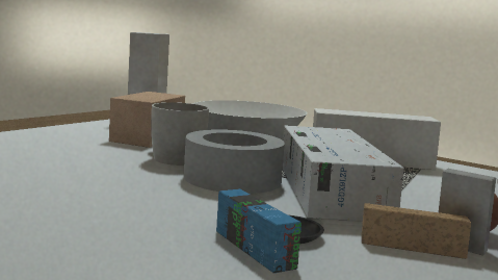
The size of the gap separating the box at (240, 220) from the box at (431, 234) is 8.5 cm.
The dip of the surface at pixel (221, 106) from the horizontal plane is 57 degrees.
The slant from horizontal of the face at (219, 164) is 90 degrees.
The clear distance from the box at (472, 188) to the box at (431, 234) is 0.5 cm.
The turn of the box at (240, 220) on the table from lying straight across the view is 58 degrees.
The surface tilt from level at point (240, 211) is 89 degrees.
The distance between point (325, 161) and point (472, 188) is 12.5 cm.
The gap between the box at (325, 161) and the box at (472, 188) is 4.0 cm.
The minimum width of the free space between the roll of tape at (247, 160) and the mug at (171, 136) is 1.1 cm.
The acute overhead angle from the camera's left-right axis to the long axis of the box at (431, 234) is 10 degrees.
